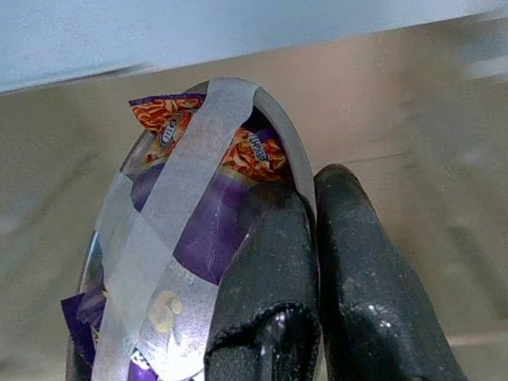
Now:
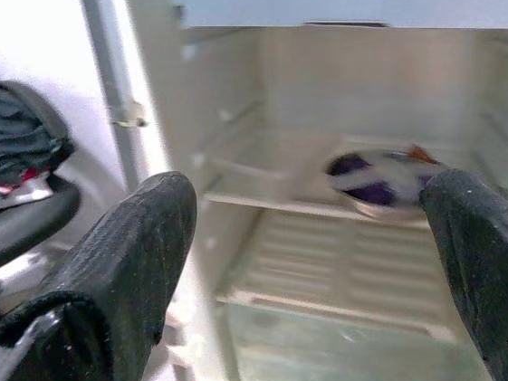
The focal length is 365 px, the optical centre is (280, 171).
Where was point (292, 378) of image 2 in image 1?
out of view
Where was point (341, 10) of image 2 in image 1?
out of view
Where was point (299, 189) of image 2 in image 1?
hidden
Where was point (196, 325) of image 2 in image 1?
out of view
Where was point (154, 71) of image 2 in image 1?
out of view
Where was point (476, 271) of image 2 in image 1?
on the gripper
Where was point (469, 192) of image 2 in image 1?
on the gripper
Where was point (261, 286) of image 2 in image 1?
out of view
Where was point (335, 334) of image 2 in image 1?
out of view
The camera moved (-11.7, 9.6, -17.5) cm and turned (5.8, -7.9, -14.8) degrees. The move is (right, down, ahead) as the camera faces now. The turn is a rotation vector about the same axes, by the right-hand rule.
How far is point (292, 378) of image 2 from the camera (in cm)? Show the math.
Match in image 1: out of view, so can't triangulate
Depth by eye ≈ 58.1 cm
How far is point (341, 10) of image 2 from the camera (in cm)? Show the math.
Match in image 1: out of view, so can't triangulate
Depth by eye ≈ 30.7 cm
